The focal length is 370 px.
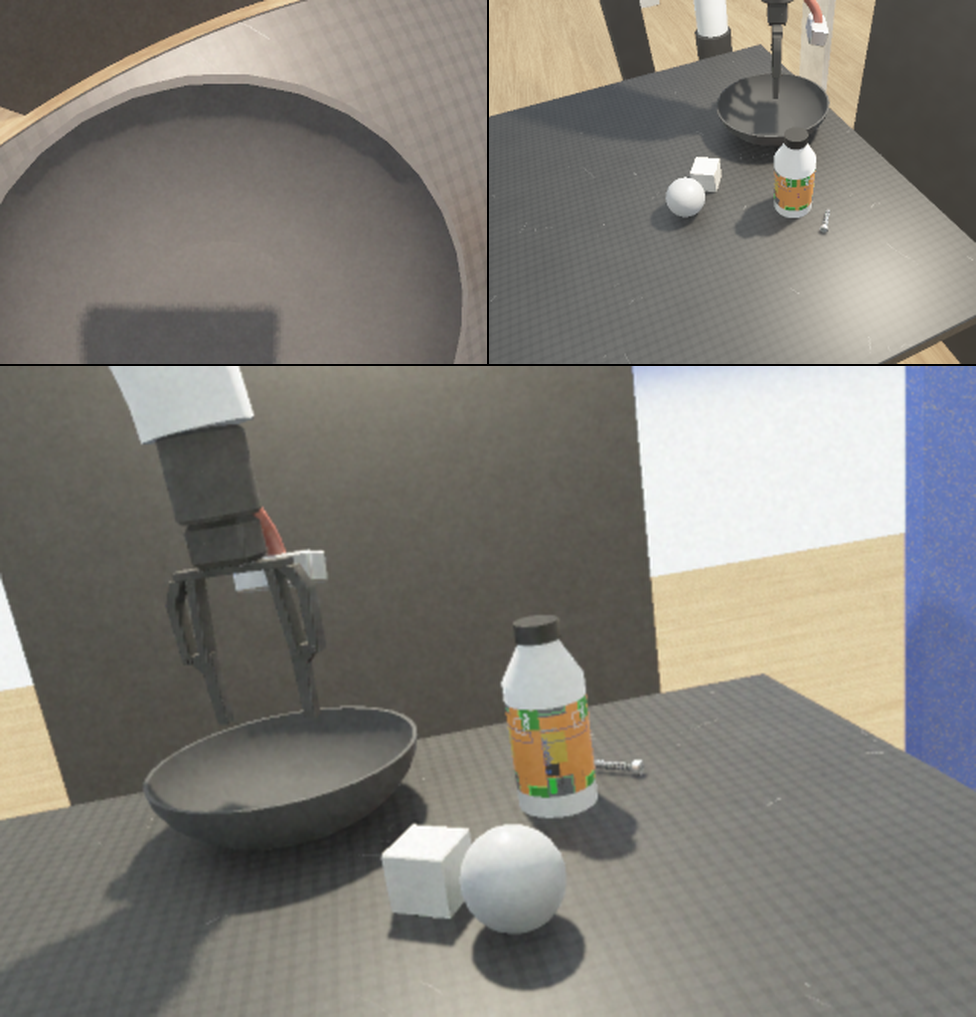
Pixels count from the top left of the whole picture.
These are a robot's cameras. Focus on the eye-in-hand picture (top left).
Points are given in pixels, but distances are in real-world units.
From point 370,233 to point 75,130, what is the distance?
119 mm

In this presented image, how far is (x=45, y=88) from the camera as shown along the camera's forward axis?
81.6 cm

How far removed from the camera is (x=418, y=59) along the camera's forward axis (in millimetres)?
173

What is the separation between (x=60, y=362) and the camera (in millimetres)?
132

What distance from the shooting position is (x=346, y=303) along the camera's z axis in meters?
0.158

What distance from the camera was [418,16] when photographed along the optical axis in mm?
173

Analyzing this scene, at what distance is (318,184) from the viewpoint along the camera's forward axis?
145mm

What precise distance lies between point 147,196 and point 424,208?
0.349 ft

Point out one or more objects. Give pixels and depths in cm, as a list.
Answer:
- bowl [214,301]: 15.5 cm

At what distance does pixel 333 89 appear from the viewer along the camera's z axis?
166 mm

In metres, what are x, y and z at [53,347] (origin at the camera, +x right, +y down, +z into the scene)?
(-0.082, 0.069, 0.131)

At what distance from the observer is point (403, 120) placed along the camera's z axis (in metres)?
0.171

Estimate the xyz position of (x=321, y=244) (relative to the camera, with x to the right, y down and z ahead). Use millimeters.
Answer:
(34, 27, 157)
